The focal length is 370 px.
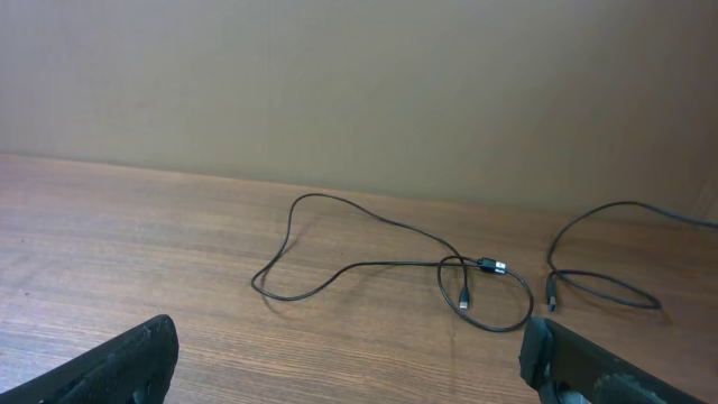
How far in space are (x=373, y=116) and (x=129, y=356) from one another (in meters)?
0.563

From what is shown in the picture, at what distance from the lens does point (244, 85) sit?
23.93 inches

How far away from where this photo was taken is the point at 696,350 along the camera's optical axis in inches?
13.88

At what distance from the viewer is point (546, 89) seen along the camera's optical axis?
1.822 feet

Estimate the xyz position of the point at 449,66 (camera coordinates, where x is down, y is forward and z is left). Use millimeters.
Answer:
(-207, 559, -145)

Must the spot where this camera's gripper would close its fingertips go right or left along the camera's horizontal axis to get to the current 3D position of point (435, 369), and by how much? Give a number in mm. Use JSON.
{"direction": "right", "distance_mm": 69}

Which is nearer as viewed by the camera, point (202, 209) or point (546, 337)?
point (546, 337)

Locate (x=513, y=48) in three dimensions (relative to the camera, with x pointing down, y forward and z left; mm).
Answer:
(-227, 538, -235)

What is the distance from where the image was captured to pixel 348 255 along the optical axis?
46.3 centimetres

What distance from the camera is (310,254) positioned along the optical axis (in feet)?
1.509

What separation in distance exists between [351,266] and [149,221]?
29.4cm

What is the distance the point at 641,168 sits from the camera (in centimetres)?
58.8

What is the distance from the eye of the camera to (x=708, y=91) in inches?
20.89

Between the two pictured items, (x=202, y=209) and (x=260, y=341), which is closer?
(x=260, y=341)

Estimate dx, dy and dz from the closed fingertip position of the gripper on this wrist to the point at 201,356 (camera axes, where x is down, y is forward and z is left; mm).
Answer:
(97, 213, 131)

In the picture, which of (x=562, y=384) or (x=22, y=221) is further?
(x=22, y=221)

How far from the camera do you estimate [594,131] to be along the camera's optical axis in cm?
57.3

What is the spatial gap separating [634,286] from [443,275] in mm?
236

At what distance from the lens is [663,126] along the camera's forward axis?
21.92 inches

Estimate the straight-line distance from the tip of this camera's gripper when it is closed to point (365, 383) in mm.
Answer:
231

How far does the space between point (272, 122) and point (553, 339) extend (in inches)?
23.68

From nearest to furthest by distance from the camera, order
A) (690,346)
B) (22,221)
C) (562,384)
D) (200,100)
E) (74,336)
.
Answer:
(562,384) < (74,336) < (690,346) < (22,221) < (200,100)

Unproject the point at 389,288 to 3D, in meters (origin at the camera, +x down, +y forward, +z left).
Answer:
(0.098, 0.408, -0.039)

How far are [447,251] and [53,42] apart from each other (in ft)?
2.388

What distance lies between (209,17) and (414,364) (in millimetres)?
573

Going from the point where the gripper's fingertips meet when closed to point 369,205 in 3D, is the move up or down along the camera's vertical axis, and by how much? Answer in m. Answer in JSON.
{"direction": "up", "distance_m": 0.027}

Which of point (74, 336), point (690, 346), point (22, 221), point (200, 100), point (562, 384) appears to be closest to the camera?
point (562, 384)
